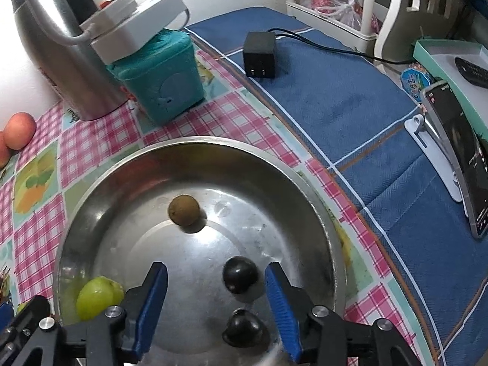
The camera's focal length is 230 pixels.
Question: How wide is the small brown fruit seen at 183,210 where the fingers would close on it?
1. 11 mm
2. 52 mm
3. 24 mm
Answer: 3

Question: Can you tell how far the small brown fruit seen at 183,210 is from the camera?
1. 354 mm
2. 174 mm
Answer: 2

